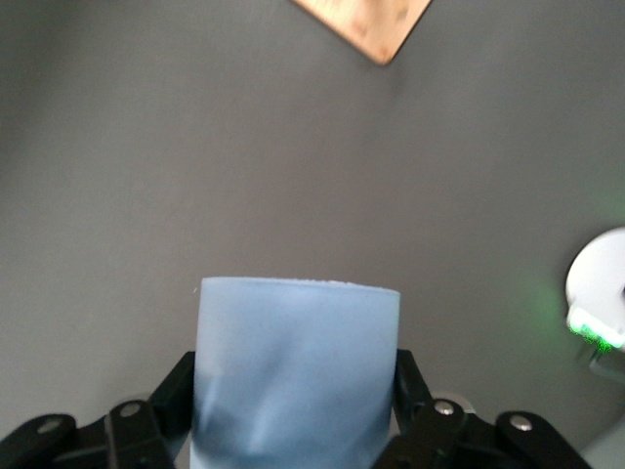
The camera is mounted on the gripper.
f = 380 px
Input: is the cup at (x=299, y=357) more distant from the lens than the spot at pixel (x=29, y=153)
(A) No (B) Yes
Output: A
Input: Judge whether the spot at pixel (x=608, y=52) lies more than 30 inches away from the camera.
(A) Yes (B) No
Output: B
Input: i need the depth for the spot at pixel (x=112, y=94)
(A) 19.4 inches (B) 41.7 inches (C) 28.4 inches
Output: A
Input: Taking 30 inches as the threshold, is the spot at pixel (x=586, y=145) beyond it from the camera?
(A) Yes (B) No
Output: B
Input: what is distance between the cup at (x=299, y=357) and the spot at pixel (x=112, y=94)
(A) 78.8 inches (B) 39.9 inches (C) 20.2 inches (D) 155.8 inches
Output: C
